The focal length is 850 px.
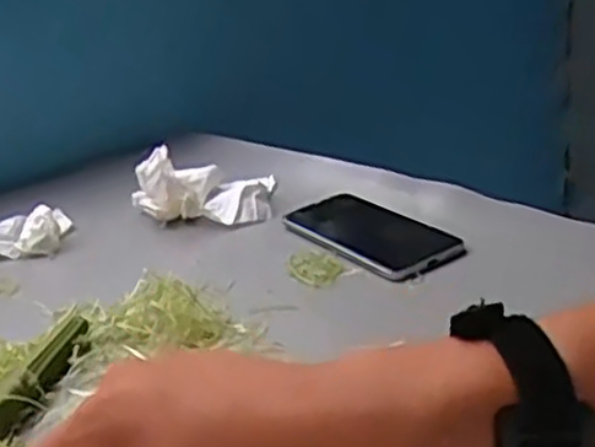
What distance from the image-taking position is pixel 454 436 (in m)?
0.289

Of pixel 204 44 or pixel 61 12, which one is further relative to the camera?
pixel 204 44

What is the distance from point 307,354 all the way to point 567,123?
50.48 inches

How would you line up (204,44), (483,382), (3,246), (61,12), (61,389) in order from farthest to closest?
(204,44)
(61,12)
(3,246)
(61,389)
(483,382)

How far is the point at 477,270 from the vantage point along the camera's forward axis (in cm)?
63.6

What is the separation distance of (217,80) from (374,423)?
1.586m

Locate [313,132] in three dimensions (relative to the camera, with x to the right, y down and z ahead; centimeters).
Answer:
(3.7, -21.2, 197.2)

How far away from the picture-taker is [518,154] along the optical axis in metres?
1.782

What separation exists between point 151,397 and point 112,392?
0.016 m

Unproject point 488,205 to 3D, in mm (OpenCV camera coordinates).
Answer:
(156, -14, 695)

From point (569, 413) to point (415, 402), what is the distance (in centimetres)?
5.5

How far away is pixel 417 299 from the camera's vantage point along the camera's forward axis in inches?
23.67

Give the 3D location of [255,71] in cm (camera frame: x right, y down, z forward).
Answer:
(-8.8, -31.8, 178.0)

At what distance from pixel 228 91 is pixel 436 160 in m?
0.490

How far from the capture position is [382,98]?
186.7 centimetres

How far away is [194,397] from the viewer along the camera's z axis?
302mm

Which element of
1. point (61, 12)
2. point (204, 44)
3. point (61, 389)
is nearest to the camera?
point (61, 389)

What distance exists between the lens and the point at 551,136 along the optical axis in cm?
171.8

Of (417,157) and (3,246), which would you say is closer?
(3,246)

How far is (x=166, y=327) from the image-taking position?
57.4 cm

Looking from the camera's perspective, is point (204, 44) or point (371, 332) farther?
point (204, 44)

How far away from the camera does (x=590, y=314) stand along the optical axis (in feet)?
1.039

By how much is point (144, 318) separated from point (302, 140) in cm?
142.1
